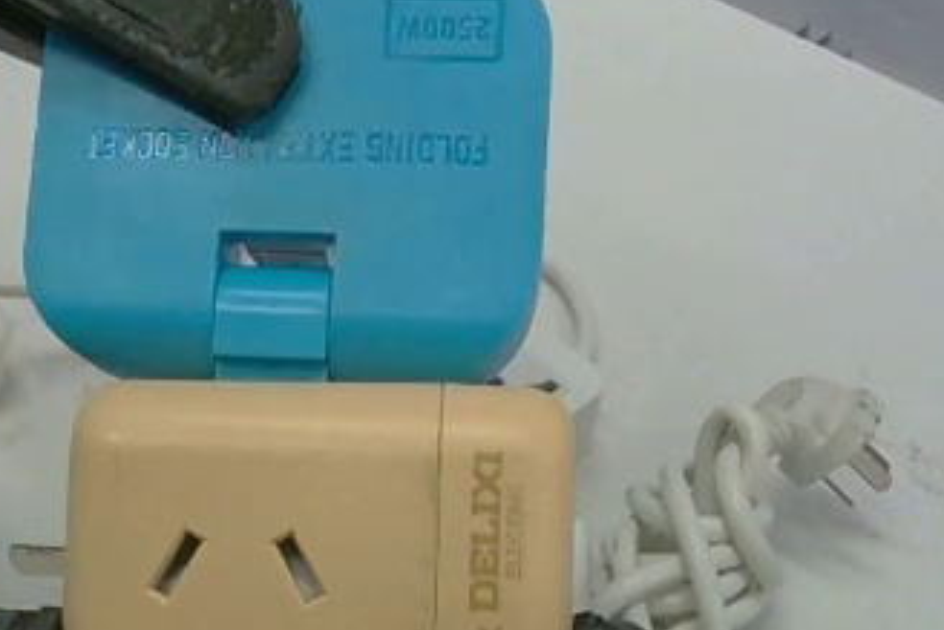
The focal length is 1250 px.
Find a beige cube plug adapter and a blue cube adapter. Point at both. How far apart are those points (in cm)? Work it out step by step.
Beige cube plug adapter: at (315, 527), depth ≈ 13.5 cm
Blue cube adapter: at (297, 248), depth ≈ 15.7 cm
Offset across the image ≈ 3.4 cm
Depth offset = 15.7 − 13.5 = 2.2 cm
Total distance = √(offset across the image² + depth offset²) = √(3.4² + 2.2²) = 4.0 cm
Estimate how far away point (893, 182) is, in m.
0.52
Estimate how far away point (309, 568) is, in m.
0.14
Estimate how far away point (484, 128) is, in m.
0.15
